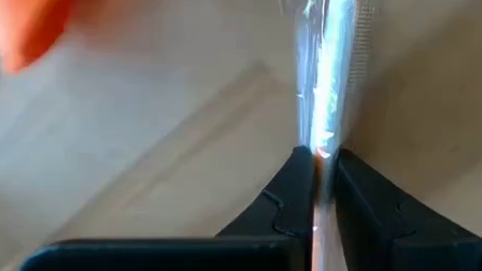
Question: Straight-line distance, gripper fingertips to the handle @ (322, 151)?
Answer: 1.2 centimetres

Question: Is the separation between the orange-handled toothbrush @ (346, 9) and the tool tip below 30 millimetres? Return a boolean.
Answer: false

